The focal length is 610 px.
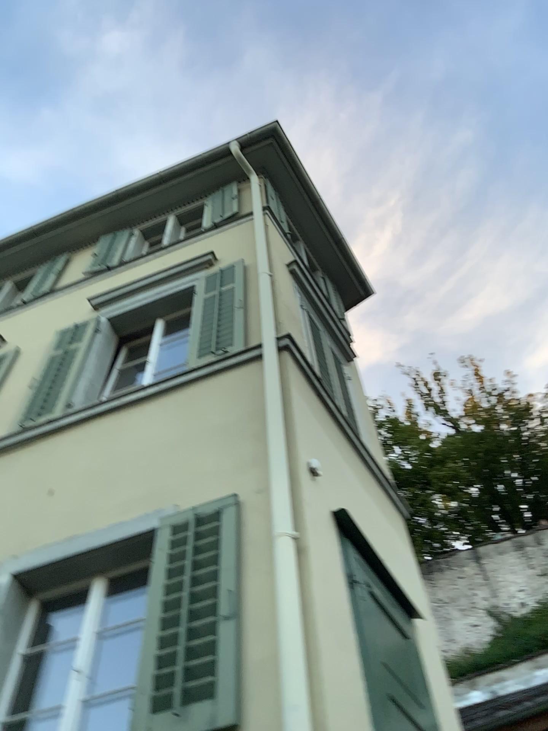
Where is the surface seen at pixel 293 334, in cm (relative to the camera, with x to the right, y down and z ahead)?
(16, -19, 466)

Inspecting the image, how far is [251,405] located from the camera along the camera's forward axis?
3980 mm

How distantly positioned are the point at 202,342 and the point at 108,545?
6.25ft

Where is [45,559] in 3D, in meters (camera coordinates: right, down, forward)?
(-1.32, 1.17, 3.56)

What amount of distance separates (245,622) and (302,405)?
1635 millimetres

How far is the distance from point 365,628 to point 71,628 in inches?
72.4

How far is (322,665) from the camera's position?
2.36m

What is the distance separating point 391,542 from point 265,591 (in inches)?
84.9

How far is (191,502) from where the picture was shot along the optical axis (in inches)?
135

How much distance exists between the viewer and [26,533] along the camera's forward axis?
150 inches

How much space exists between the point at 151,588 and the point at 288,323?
93.9 inches

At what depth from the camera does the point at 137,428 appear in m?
4.28

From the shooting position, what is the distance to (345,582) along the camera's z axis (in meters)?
3.15

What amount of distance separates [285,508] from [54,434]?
236cm

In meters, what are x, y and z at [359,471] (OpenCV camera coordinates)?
(0.66, 0.85, 4.63)

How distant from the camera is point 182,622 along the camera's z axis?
2.69m

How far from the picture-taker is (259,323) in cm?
454

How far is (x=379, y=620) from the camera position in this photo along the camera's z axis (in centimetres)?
324
